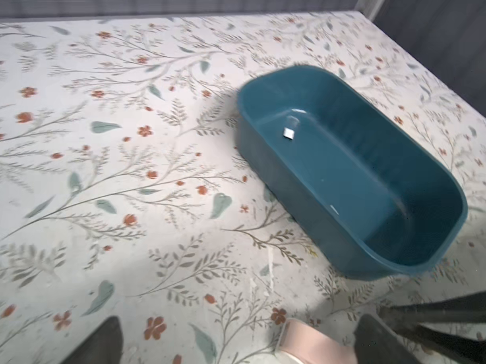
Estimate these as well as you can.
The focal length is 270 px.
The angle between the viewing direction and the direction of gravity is 37°.
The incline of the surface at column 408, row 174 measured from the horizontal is 85°.
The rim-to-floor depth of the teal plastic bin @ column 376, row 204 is 0.063 metres.
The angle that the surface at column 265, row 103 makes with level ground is 83°.
